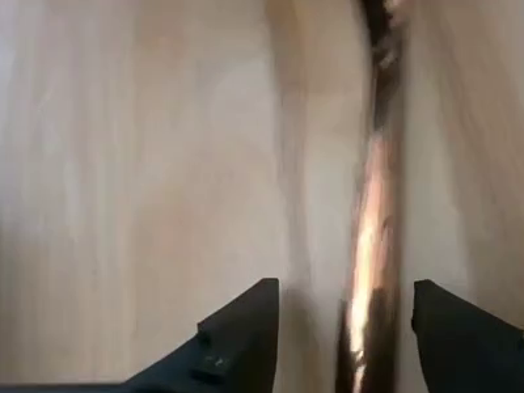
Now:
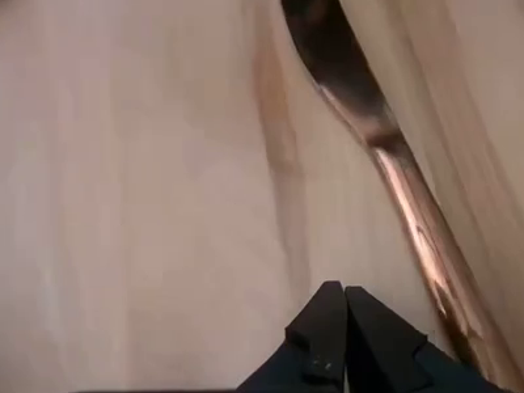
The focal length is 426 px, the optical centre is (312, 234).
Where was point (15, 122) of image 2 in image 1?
[48, 40]
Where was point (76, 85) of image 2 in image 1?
[103, 6]
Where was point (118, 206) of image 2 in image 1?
[133, 118]
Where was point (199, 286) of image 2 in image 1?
[199, 194]
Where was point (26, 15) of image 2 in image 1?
out of view
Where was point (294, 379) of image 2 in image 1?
on the gripper
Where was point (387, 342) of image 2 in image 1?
on the gripper
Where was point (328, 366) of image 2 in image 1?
on the gripper
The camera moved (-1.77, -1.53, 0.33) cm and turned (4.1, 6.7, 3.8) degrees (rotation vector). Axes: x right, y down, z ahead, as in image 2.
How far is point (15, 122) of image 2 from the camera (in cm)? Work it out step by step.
In image 1: (48, 40)
Lens distortion: small
Without the rotation = (48, 40) rotated by (-4.1, -6.7, -3.8) degrees = (-30, 81)
Disparity in x = -30 - 15 = -45 px
Pixels from centre = -30 - 312 = -342 px
Depth = (focal length · move right - pixels from centre · move ahead) / disparity = (426 · (-1.77) - (-342) · 0.33) / (-45) = (-754.02 - (-112.86)) / (-45) = -641.16 / (-45) = 14.2 cm
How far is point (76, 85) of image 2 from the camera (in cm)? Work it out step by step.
In image 1: (103, 6)
Lens distortion: small
Without the rotation = (103, 6) rotated by (-4.1, -6.7, -3.8) degrees = (31, 46)
Disparity in x = 31 - 76 = -45 px
Pixels from centre = 31 - 312 = -281 px
Depth = (focal length · move right - pixels from centre · move ahead) / disparity = (426 · (-1.77) - (-281) · 0.33) / (-45) = (-754.02 - (-92.73)) / (-45) = -661.29 / (-45) = 14.7 cm
